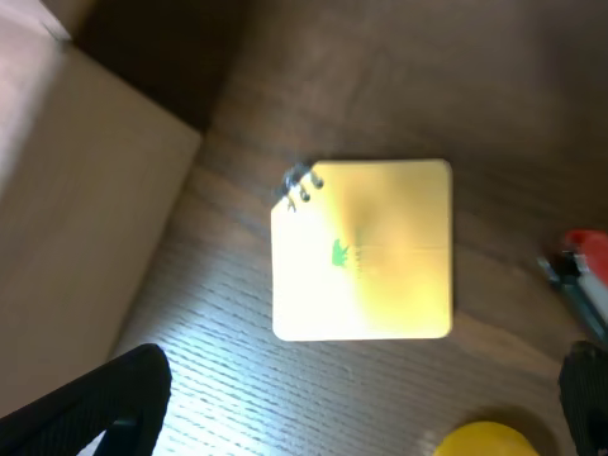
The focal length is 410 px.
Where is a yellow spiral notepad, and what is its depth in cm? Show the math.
Pixel: (360, 210)
Opposite edges: (360, 160), (362, 338)
Size in the image = √((362 − 360)² + (338 − 160)²) = 178 px
Real size ≈ 8.3 cm
Depth = focal length × real size ÷ size in the image = 410 × 8.3 ÷ 178 = 19.1 cm
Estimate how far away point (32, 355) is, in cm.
13.2
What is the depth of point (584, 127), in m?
0.197
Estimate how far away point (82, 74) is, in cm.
11.0
